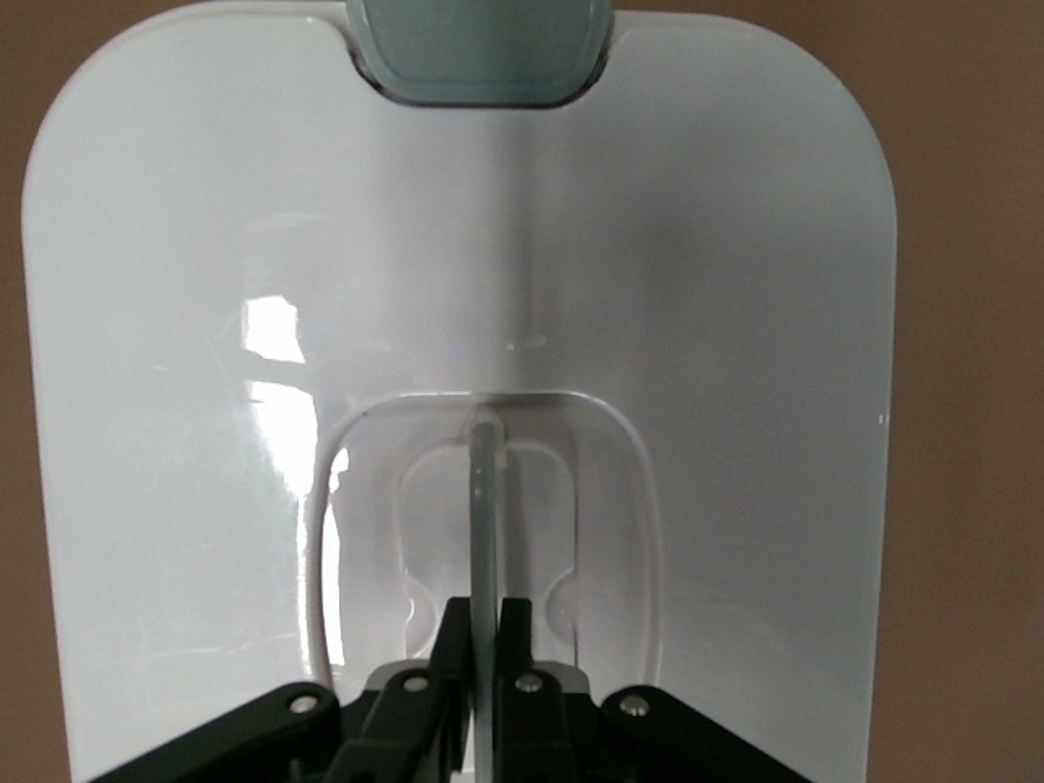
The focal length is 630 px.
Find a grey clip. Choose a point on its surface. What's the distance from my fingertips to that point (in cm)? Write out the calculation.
Where the fingertips would meet: at (487, 637), depth ~ 16.4 cm
Grey clip: at (433, 53), depth ~ 16.1 cm
Forward = object depth - fingertip depth = 16.1 - 16.4 = -0.3 cm
Right of the fingertips ~ -1.4 cm
Down from the fingertips ~ -15.1 cm
Distance = sqrt(forward**2 + right**2 + down**2) = sqrt((-0.3)**2 + (-1.4)**2 + (-15.1)**2) = 15.2 cm
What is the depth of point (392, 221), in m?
0.168
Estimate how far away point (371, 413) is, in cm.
17.9
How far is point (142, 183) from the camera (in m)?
0.160
